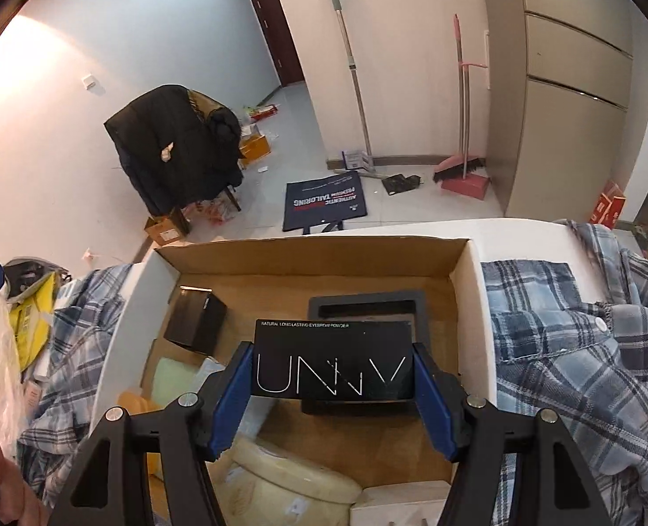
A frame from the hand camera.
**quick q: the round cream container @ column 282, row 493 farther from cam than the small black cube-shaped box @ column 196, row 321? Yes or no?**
no

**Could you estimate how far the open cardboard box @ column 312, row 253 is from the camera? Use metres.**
about 0.170m

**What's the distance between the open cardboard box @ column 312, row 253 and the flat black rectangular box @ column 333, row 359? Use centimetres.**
about 8.3cm

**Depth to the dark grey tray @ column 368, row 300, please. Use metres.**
about 0.152m

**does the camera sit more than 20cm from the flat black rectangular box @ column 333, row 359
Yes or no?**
no

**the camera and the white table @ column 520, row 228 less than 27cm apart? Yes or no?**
yes

